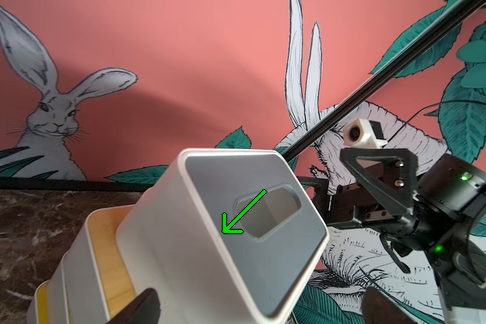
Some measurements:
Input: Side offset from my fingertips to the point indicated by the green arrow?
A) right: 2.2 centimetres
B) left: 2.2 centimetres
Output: B
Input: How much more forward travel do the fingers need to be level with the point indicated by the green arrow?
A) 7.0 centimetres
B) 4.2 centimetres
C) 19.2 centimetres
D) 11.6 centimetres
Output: B
